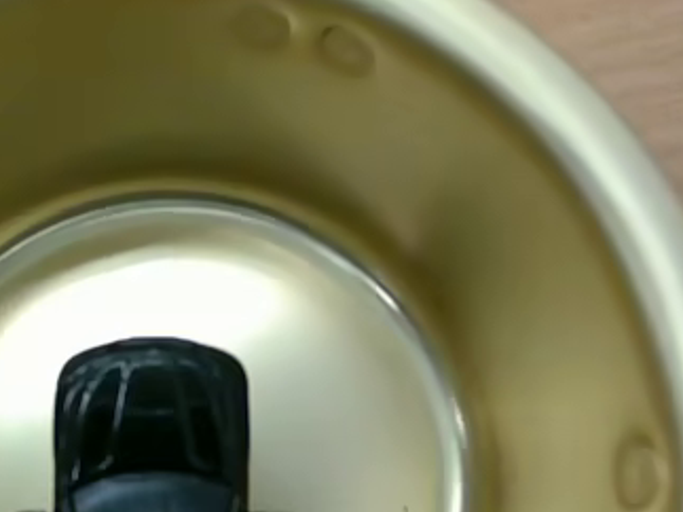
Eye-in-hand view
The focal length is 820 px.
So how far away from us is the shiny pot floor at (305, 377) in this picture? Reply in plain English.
17.6 centimeters or so.
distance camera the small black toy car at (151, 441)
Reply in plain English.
Roughly 10.6 centimeters from the viewpoint.
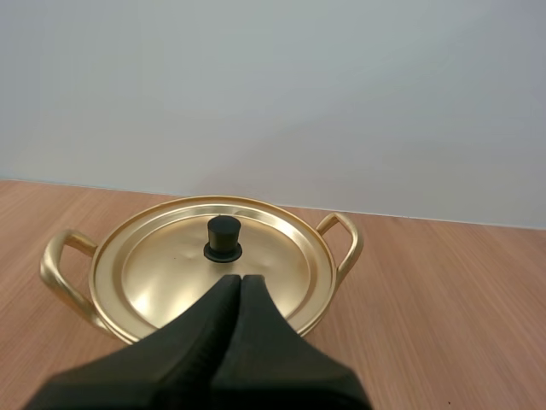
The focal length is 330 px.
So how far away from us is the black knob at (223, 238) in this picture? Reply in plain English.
22.4 centimeters or so.
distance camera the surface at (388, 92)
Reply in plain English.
Roughly 37.4 centimeters from the viewpoint.
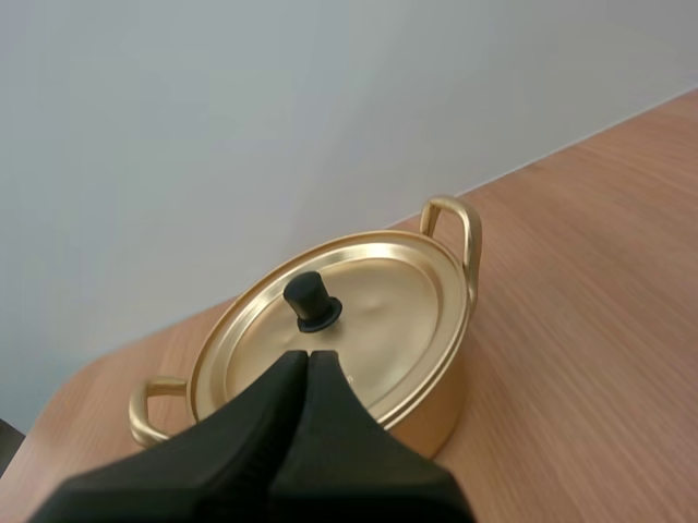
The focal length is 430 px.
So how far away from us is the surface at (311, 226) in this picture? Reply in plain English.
43.0 centimeters or so.
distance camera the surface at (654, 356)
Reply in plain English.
Roughly 22.0 centimeters from the viewpoint.
